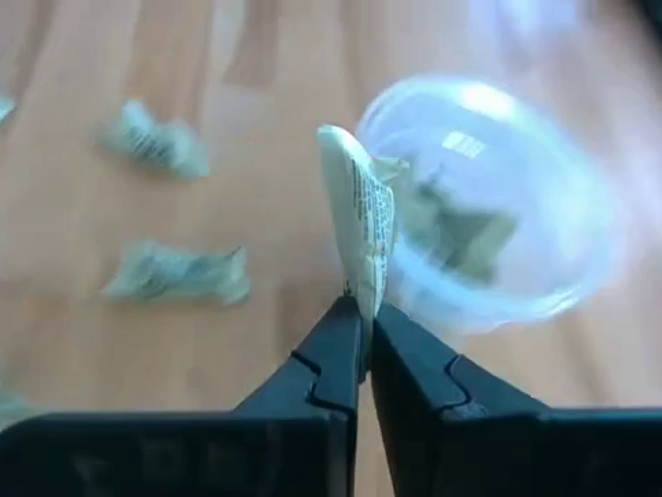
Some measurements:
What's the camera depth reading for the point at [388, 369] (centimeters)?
8.1 cm

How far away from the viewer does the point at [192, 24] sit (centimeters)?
28.5 cm

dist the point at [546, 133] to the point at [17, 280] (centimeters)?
23.2 cm

